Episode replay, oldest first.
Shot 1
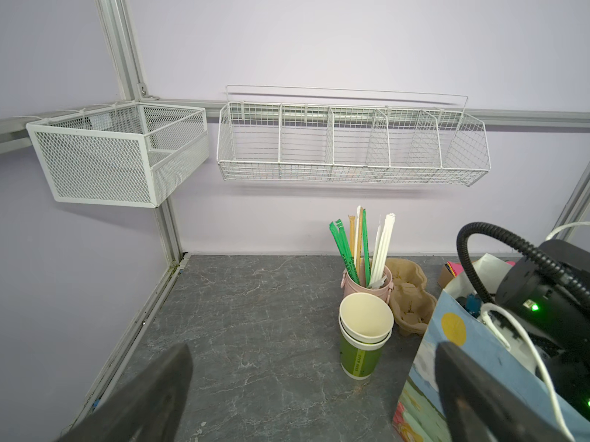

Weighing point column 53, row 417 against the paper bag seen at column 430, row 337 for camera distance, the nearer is the paper bag seen at column 430, row 337.
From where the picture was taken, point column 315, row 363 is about 473mm away.
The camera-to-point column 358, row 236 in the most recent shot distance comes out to 534mm.
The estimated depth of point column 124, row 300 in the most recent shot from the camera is 571mm.
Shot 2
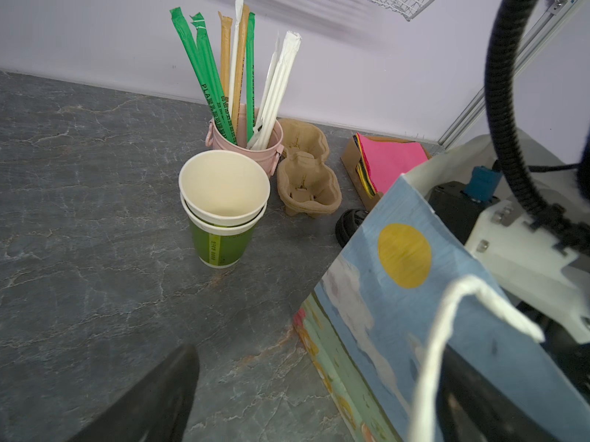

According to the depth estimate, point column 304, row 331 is 300mm from the camera.
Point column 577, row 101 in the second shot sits 514mm from the camera.
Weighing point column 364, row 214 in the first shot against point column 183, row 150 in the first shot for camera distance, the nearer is point column 183, row 150 in the first shot.
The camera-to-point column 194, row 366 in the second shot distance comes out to 98mm.
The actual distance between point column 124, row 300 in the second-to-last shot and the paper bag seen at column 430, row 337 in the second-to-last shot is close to 606mm.
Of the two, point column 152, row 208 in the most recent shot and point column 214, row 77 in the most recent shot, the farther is point column 152, row 208 in the most recent shot.
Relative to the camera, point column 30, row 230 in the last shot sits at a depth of 303mm.
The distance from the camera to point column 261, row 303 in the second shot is 328mm.
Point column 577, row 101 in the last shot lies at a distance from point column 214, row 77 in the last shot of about 760mm.
